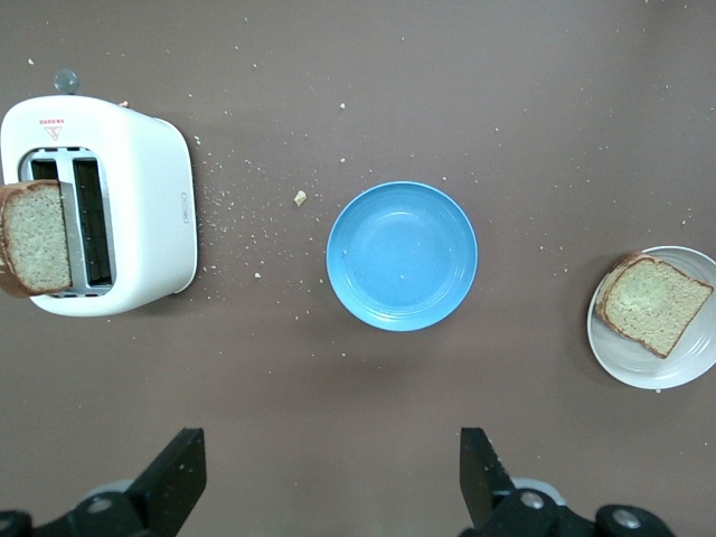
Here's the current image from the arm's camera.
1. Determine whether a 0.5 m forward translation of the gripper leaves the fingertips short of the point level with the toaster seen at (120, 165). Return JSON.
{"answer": false}
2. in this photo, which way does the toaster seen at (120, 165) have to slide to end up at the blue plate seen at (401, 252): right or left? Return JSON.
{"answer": "right"}
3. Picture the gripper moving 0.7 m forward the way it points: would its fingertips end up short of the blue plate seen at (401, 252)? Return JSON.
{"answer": false}
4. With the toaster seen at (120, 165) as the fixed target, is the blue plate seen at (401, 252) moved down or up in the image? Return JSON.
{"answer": "up"}
